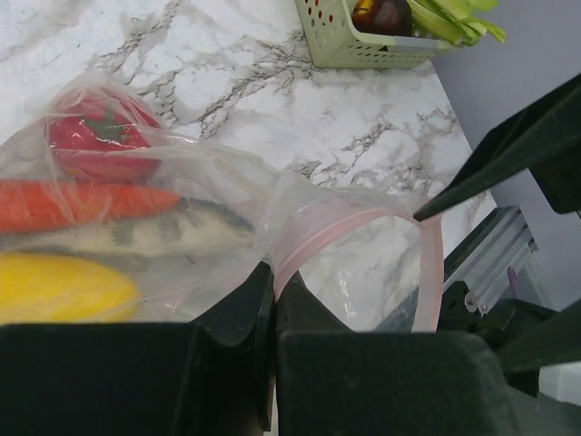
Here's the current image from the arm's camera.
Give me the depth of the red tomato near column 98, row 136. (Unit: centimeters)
Around 27.6 centimeters.
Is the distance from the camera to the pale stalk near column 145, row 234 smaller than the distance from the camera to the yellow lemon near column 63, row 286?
nope
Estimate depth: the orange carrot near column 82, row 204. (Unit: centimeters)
Roughly 26.6 centimeters.
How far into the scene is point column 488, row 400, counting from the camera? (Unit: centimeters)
That's 3.0 centimeters.
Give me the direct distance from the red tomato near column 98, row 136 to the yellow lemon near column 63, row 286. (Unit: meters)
approx 0.116 meters
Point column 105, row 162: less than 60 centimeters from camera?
yep
